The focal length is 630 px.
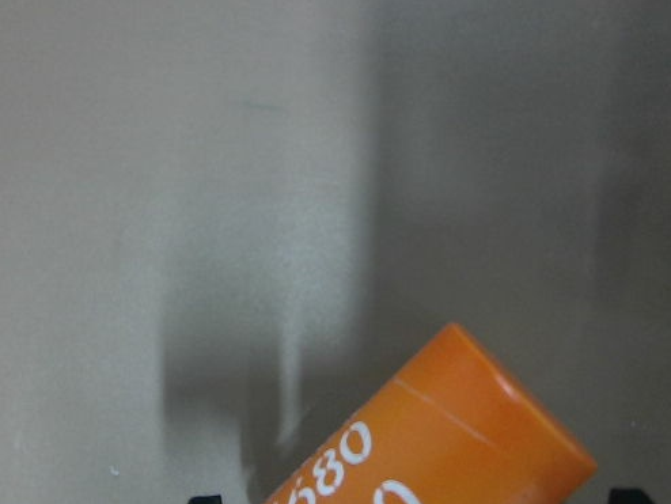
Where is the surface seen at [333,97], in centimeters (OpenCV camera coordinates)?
(0.0, -4.0, 16.5)

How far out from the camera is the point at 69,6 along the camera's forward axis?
167 millimetres

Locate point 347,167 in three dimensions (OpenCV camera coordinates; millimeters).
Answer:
(3, -22, 166)

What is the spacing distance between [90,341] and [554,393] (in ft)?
0.414

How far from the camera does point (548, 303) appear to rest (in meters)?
0.165

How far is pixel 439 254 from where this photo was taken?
166 mm

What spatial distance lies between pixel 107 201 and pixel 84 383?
0.050m

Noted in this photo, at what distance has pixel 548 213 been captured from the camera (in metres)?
0.163

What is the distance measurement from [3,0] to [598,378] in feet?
0.604

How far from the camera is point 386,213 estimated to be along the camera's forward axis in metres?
0.166

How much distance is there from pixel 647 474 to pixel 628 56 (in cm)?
11.1

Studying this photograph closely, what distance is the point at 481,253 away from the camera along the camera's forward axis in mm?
165

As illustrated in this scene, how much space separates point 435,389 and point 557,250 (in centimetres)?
6.4

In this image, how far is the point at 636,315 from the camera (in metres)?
0.163

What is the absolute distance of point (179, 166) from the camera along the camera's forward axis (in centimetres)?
16.8

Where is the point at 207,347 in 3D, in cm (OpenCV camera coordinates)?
(-3.5, 2.6, 17.1)

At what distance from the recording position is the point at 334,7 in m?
0.163

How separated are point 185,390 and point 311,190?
0.064m
